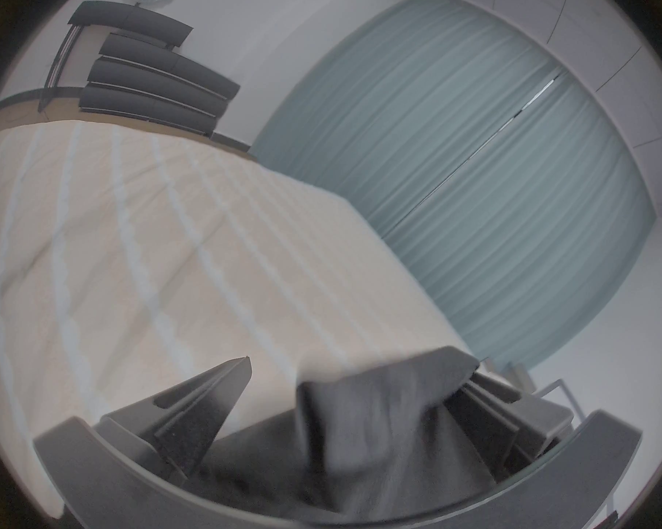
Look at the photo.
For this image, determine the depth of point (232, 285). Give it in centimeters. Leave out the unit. 19.3
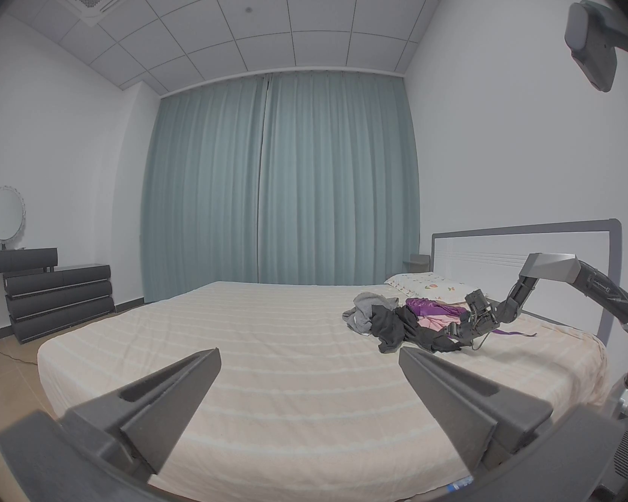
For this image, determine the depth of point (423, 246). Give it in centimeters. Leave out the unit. 184.4
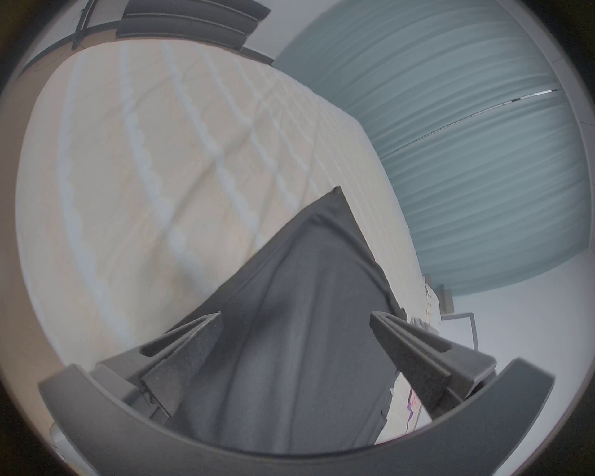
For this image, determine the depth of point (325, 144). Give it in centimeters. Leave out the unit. 36.9
